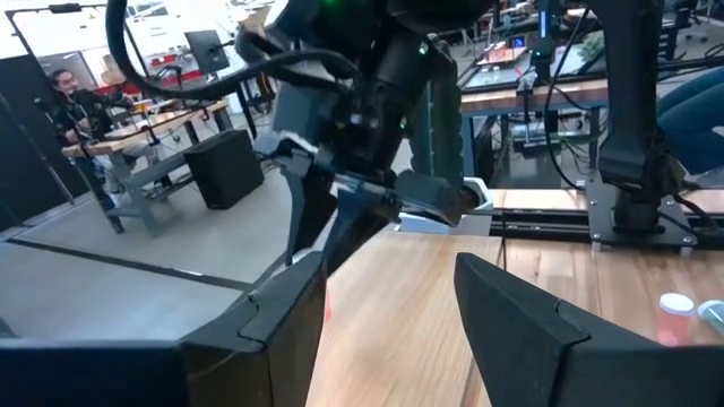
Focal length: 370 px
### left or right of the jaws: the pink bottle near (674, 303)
Right

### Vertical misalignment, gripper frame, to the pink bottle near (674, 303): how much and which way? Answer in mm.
168 mm down

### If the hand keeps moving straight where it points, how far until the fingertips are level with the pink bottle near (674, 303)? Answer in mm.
224 mm

